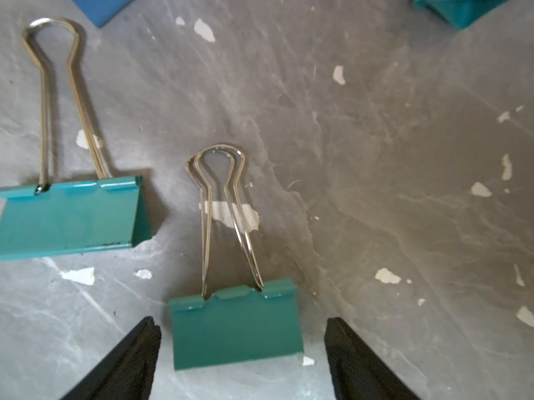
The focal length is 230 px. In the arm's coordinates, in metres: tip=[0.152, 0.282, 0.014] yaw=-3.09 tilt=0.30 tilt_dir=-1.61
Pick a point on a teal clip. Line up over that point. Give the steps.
Teal clip: at (242, 325)
Spot straight below the gripper: (239, 329)
Gap right in the image ≈ 0.001 m
Gap up in the image ≈ 0.006 m
Image right, in the arm's axes = (cos(yaw), sin(yaw)) = (cos(-3.09), sin(-3.09)) = (-0.999, -0.052)
Image up, in the arm's axes = (-sin(yaw), cos(yaw)) = (0.052, -0.999)
Move = gap right · image right + gap up · image up = 0.001 · (-0.999, -0.052) + 0.006 · (0.052, -0.999) = (-0.001, -0.006) m
Goal = tip + move = (0.152, 0.282) + (-0.001, -0.006) = (0.151, 0.276) m
Length of the move = √((-0.001)² + (-0.006)²) = 0.006 m
Already lined up (within 0.02 m)? 0.006 < 0.02, so yes
